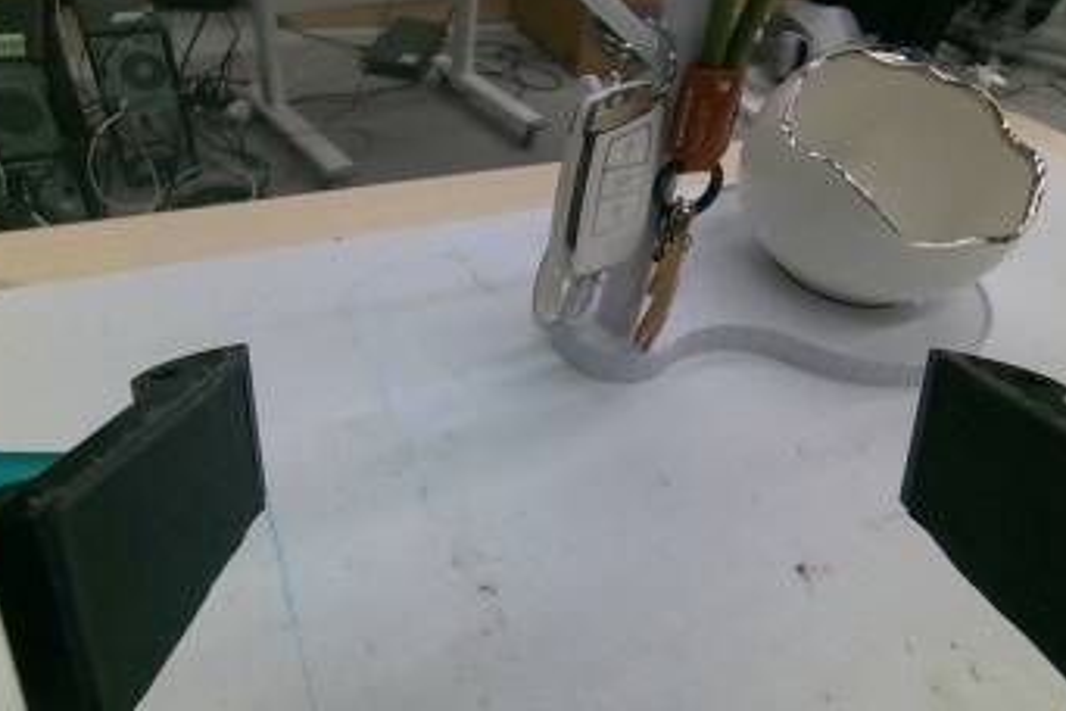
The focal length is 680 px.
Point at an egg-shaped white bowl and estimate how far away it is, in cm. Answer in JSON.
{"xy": [893, 176], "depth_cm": 36.7}
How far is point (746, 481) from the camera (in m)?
0.270
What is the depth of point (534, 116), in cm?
185.8
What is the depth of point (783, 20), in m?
2.219
